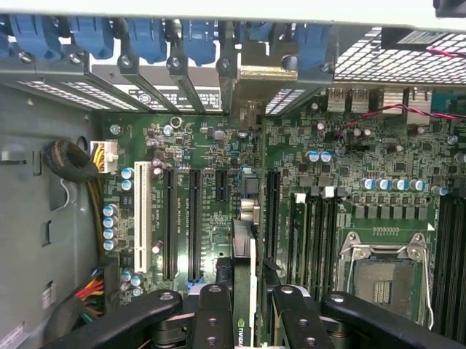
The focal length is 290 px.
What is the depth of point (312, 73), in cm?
11.8
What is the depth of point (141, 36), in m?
0.102
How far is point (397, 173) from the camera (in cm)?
23.1
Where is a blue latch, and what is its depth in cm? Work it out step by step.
Pixel: (94, 35)
Opposite edges: (74, 38), (113, 38)
Span in the image = 113 - 74 = 39 px
Real span ≈ 1.4 cm
Depth = focal length × real span / span in the image = 290 × 1.4 / 39 = 10.4 cm
